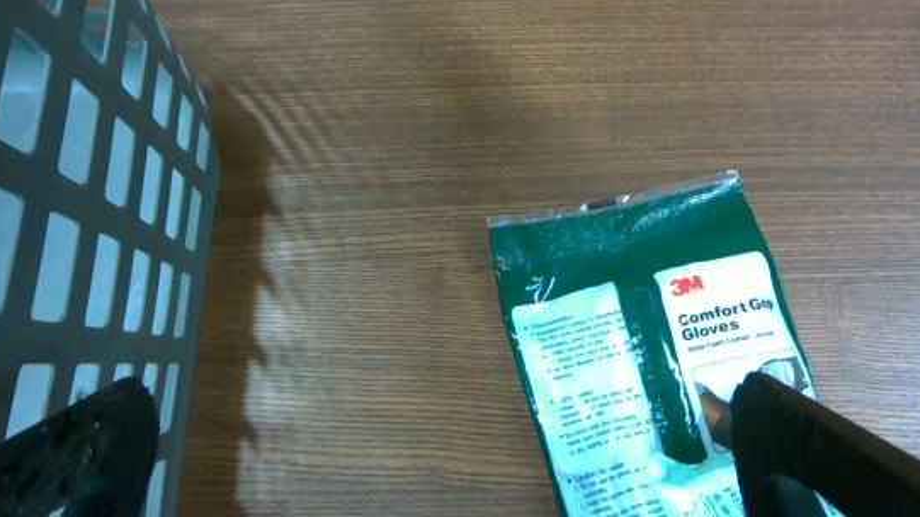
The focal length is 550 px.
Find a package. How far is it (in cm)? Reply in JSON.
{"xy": [645, 306], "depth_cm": 26.0}
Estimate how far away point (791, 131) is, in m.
0.300
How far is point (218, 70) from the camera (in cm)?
31.2
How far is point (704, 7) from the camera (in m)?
0.321
